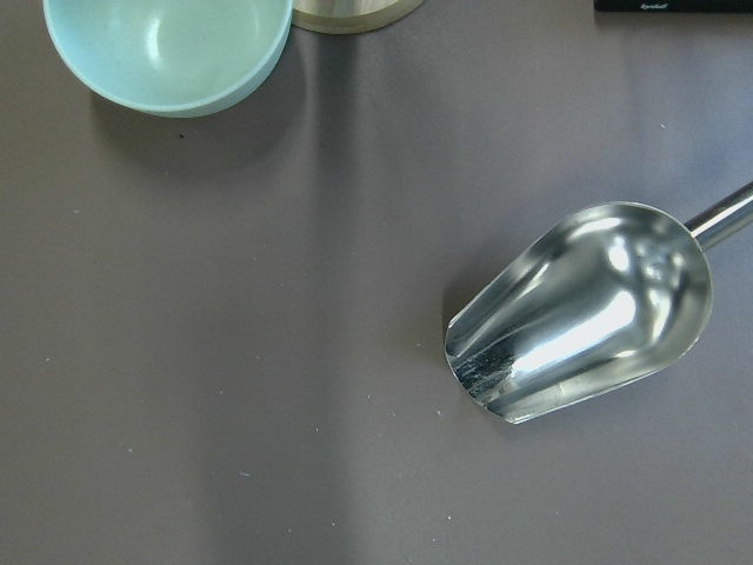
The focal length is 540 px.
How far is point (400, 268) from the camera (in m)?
0.338
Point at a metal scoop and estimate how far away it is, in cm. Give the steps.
Position in the image: (602, 305)
Opposite edges: (576, 213), (642, 377)
Apparent size = √((642 - 576)² + (377 - 213)²) = 177 px
Actual size ≈ 9.8 cm
Depth = focal length · actual size / apparent size = 540 · 9.8 / 177 = 29.9 cm
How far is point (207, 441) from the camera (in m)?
0.334
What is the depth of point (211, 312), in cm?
33.8
